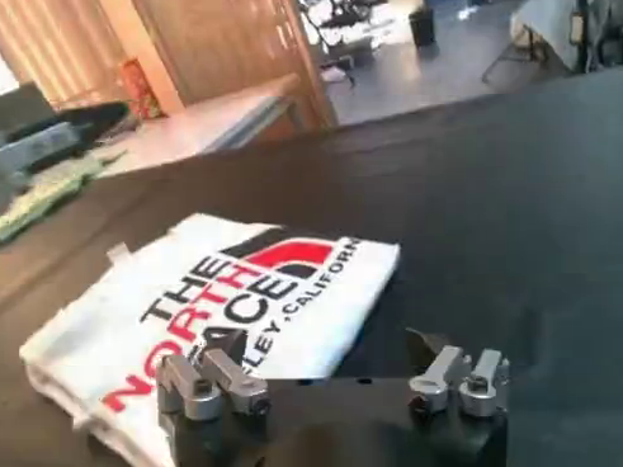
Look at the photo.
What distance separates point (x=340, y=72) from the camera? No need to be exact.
Around 506 centimetres.

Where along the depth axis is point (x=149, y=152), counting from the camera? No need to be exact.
Around 103 centimetres.

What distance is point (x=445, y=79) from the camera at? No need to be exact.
Around 352 centimetres.

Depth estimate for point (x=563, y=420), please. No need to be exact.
Around 19 centimetres.

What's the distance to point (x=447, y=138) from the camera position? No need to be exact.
Around 50 centimetres.

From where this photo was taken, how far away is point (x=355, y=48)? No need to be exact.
Around 532 centimetres.

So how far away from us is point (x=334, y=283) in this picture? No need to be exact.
Around 30 centimetres.

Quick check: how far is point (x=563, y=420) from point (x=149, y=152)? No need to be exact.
Around 103 centimetres.

